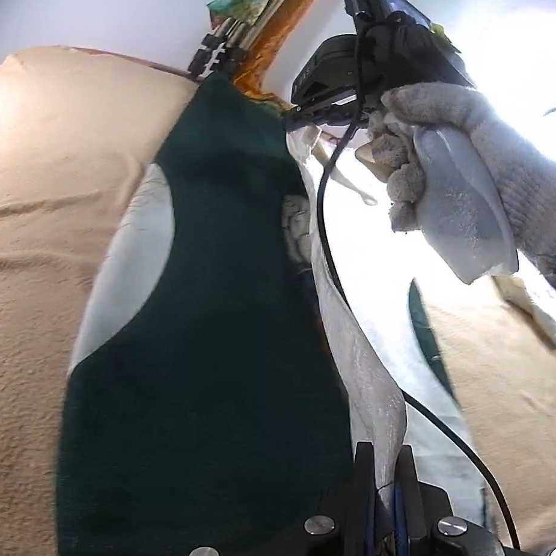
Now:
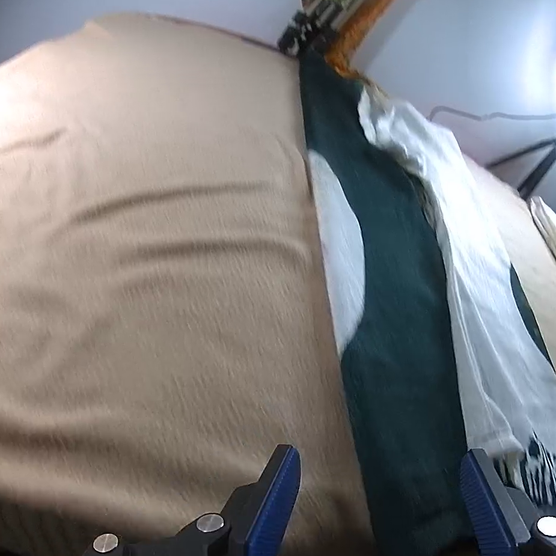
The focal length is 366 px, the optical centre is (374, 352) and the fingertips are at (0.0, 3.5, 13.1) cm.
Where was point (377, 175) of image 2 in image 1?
[235, 186]
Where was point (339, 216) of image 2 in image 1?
[144, 226]
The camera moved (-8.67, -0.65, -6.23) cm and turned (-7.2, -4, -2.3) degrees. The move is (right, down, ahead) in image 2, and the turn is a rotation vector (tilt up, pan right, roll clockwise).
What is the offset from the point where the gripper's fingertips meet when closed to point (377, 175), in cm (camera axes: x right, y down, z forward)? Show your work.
Same point in image 1: (235, 186)
Lens distortion: too large to triangulate
Estimated depth: about 29.0 cm
Right of the camera: about 0.2 cm
Down from the camera: about -15.2 cm
Offset = (right, down, depth) - fingertips = (0.2, -15.2, 29.0) - (0.0, 3.5, 13.1) = (0.2, -18.7, 15.9) cm
Between the fingers? no
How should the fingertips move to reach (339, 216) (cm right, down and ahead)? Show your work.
Same point in image 1: (144, 226)
Lens distortion: too large to triangulate
Estimated depth: about 22.5 cm
Right of the camera: about -2.3 cm
Down from the camera: about -8.8 cm
Offset = (right, down, depth) - fingertips = (-2.3, -8.8, 22.5) - (0.0, 3.5, 13.1) = (-2.3, -12.3, 9.4) cm
Between the fingers? no
